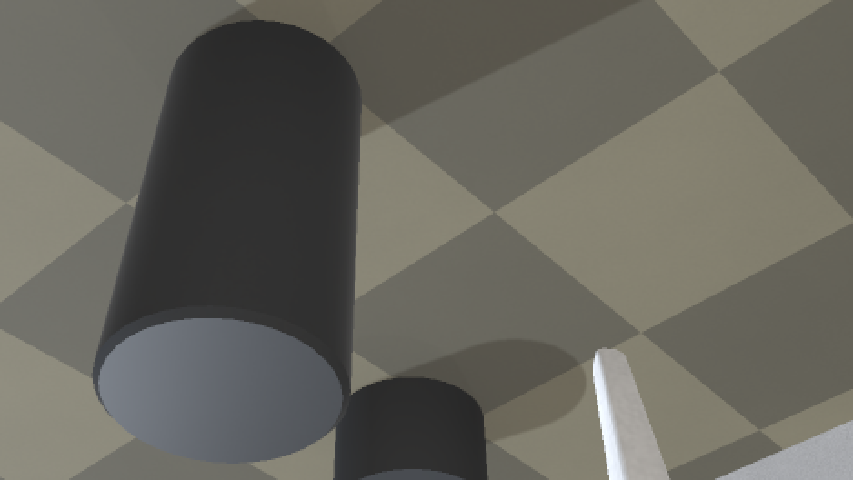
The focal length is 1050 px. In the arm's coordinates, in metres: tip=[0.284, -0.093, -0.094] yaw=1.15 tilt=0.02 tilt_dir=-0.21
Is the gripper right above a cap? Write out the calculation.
Cap: at (410, 466)
Spot straight below the gripper: (295, 326)
Error right in the image ≈ 0.017 m
Error up in the image ≈ -0.093 m
Image right, in the arm's axes = (cos(yaw), sin(yaw)) = (cos(1.15), sin(1.15)) = (0.408, 0.913)
Image up, in the arm's axes = (-sin(yaw), cos(yaw)) = (-0.913, 0.408)
Move = error right × image right + error up × image up = 0.017 × (0.408, 0.913) + (-0.093) × (-0.913, 0.408) = (0.092, -0.022) m
Target = tip + move = (0.284, -0.093) + (0.092, -0.022) = (0.376, -0.115) m
Distance to move = √(0.092² + (-0.022)²) = 0.095 m
Lined up (within 0.02 m)? 0.095 ≥ 0.02, so no
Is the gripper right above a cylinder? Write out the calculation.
Cylinder: at (240, 253)
Spot straight below the gripper: (295, 326)
Error right in the image ≈ -0.008 m
Error up in the image ≈ 0.003 m
Image right, in the arm's axes = (cos(yaw), sin(yaw)) = (cos(1.15), sin(1.15)) = (0.408, 0.913)
Image up, in the arm's axes = (-sin(yaw), cos(yaw)) = (-0.913, 0.408)
Move = error right × image right + error up × image up = -0.008 × (0.408, 0.913) + 0.003 × (-0.913, 0.408) = (-0.006, -0.006) m
Target = tip + move = (0.284, -0.093) + (-0.006, -0.006) = (0.278, -0.099) m
Distance to move = √((-0.006)² + (-0.006)²) = 0.008 m
Lined up (within 0.02 m)? 0.008 < 0.02, so yes
